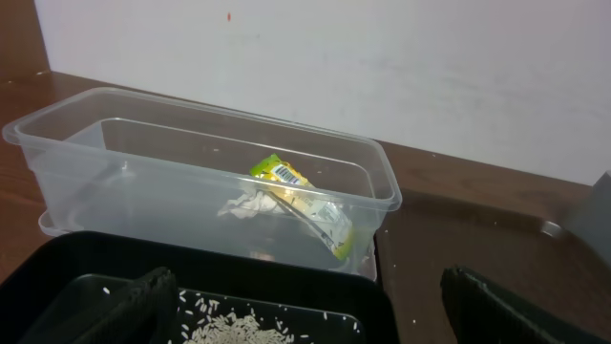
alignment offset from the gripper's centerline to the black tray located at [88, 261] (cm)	left by 18.1, down by 10.5
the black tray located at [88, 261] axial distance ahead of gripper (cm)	12.5
